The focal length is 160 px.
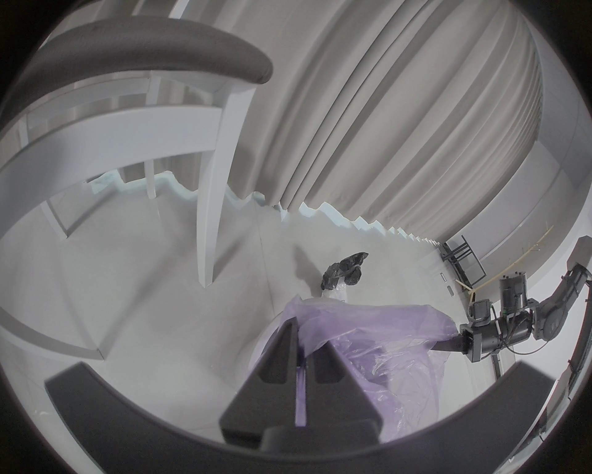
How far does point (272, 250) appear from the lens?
0.544m

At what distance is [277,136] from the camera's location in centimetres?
49.8

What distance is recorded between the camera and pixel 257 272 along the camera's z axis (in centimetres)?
46.6

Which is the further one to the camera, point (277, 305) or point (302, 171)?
point (302, 171)

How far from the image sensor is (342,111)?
39.1 centimetres

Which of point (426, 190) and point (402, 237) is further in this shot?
point (402, 237)

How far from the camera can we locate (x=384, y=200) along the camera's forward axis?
848mm

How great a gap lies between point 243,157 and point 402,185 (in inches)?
31.95

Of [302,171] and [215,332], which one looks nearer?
[215,332]

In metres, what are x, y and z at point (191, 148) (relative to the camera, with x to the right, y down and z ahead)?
(-0.088, -0.075, 0.110)

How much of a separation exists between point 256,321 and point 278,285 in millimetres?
130

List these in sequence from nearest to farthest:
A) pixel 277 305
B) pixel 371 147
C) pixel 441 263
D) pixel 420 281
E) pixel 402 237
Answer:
pixel 277 305, pixel 371 147, pixel 420 281, pixel 402 237, pixel 441 263

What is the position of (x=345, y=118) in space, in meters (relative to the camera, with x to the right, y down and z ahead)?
(0.155, -0.367, 0.408)

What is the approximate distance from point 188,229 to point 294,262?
0.368 metres

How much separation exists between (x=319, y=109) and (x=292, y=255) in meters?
0.481

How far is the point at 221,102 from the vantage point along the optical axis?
101mm

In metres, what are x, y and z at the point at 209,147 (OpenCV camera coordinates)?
(-0.079, -0.083, 0.124)

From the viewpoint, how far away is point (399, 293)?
2.425 feet

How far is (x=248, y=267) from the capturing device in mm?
461

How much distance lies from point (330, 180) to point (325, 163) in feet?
0.426

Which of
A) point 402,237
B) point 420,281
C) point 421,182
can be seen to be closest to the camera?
point 421,182

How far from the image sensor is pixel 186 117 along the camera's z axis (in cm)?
8.6

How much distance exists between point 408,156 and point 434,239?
1.959 meters
